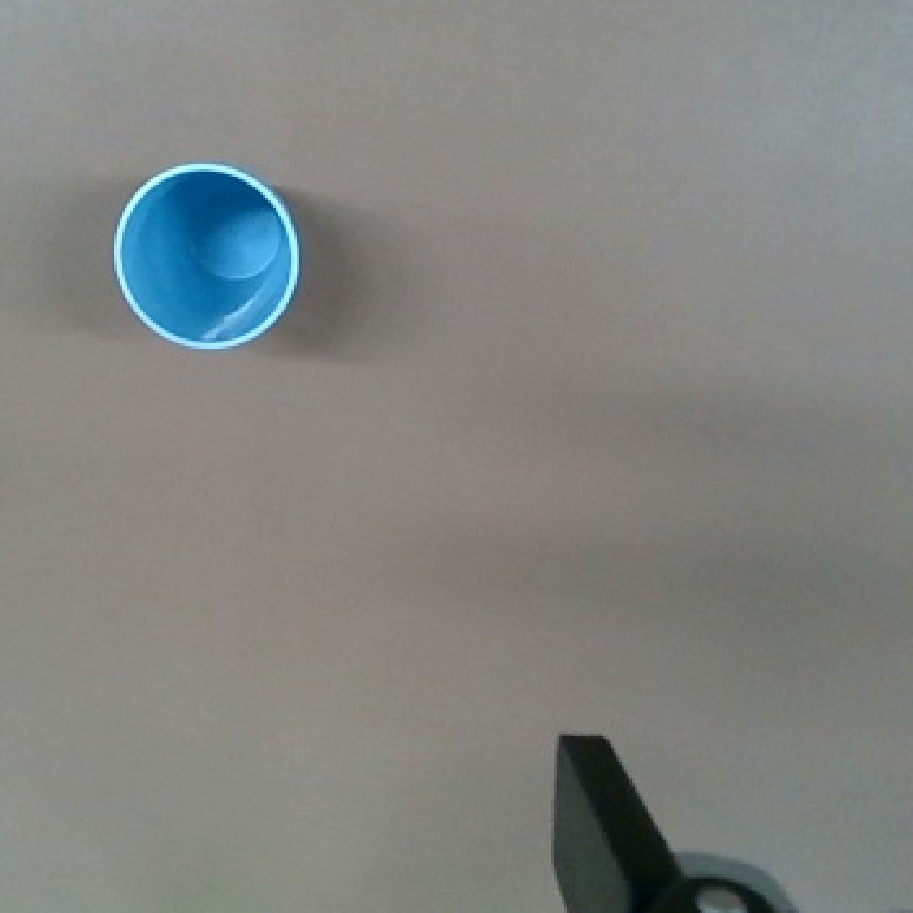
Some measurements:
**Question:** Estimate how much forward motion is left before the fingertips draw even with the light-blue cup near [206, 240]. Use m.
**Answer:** Approximately 0.378 meters.

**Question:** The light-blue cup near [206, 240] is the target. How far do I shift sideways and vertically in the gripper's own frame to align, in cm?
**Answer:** 5.4 centimeters to the left and 9.4 centimeters up.

